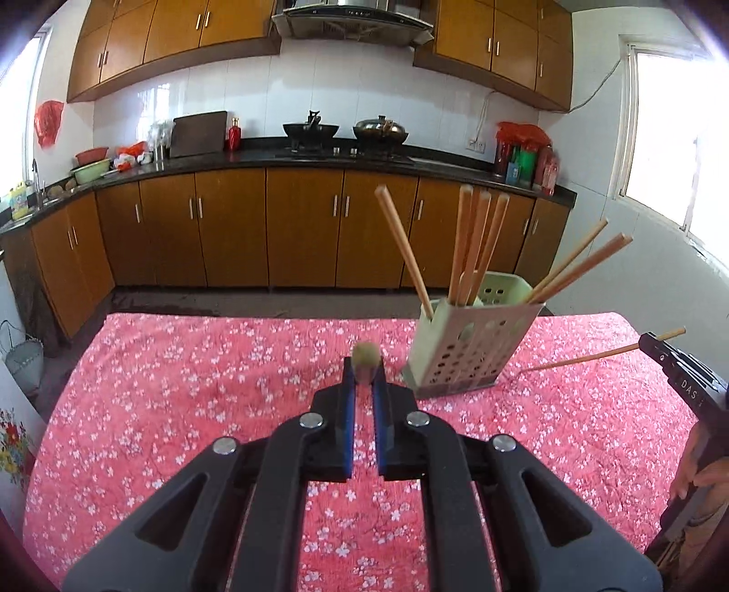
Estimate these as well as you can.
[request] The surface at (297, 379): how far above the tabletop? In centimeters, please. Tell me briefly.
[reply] Relative to the tabletop, the height of the surface at (297, 379) is 0.0cm.
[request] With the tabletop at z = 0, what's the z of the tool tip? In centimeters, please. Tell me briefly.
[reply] To bring its tips level with the tabletop, the hand must descend 16.8cm.
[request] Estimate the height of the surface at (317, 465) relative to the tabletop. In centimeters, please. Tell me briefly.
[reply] The surface at (317, 465) is 19.6cm above the tabletop.
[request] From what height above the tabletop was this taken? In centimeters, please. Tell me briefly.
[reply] The camera is 26.7cm above the tabletop.
